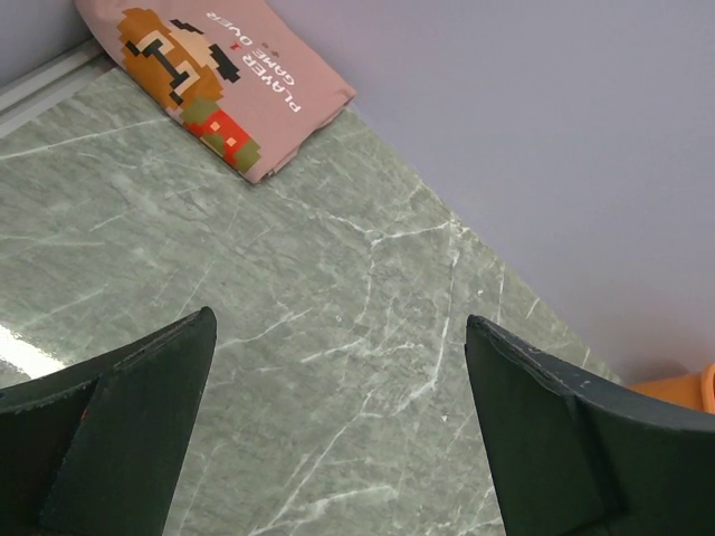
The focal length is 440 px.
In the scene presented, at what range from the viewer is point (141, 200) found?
386 millimetres

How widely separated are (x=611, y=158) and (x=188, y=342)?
1.808 feet

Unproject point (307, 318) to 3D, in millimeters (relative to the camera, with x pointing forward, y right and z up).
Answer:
(447, -49, -49)

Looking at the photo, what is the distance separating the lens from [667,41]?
42.1cm

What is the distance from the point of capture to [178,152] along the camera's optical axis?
0.423 m

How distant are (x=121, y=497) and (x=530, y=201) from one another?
0.604m

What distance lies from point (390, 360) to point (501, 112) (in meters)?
0.327

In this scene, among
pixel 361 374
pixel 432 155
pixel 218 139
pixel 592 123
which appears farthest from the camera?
pixel 432 155

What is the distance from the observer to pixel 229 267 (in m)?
0.415

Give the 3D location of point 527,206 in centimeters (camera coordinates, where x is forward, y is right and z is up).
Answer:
(60.7, 24.0, 9.0)

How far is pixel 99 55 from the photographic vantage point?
42.4 centimetres

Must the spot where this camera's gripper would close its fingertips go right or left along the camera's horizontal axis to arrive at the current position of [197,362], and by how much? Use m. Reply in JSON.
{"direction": "left", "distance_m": 0.043}

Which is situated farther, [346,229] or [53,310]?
[346,229]

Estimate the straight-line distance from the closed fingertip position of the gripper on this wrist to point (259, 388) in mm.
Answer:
272

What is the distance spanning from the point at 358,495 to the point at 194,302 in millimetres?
238

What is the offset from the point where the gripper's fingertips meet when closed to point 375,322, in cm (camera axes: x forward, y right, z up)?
(34.9, 2.9, -4.1)

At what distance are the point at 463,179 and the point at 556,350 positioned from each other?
0.319 meters

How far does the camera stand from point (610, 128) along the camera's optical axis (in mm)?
496

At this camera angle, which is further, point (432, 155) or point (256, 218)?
point (432, 155)

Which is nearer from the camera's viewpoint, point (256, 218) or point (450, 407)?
point (256, 218)

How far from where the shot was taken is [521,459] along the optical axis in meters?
0.100

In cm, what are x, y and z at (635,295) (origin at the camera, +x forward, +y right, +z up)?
(64.7, 41.7, -3.7)

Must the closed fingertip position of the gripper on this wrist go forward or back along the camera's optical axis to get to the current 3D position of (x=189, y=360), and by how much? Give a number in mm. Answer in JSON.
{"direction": "back", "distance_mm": 21}

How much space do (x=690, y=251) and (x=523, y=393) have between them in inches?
24.24

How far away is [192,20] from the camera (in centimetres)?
44.7

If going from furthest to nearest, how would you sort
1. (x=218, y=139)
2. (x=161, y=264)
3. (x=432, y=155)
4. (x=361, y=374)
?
(x=432, y=155)
(x=361, y=374)
(x=218, y=139)
(x=161, y=264)

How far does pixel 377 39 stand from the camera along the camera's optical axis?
0.525 metres
